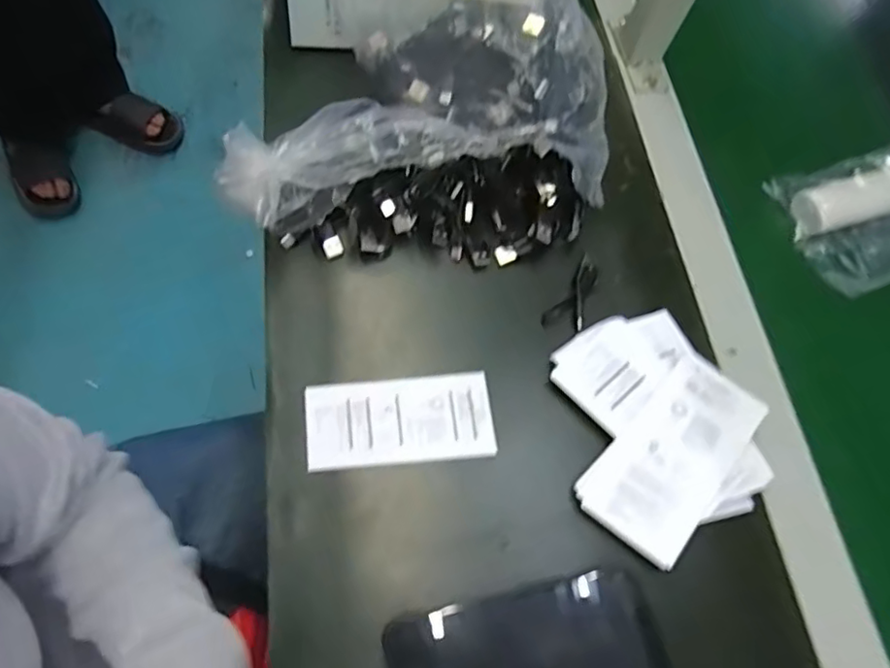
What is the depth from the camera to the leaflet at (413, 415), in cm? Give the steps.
Edges: (305, 429), (491, 413)
Physical size parallel to the image plane ≈ 12.2 cm
Apparent size = √((491 - 305)² + (429 - 413)²) = 187 px
Focal length ≈ 620 px
Depth = focal length · physical size / apparent size = 620 · 12.2 / 187 = 40.4 cm
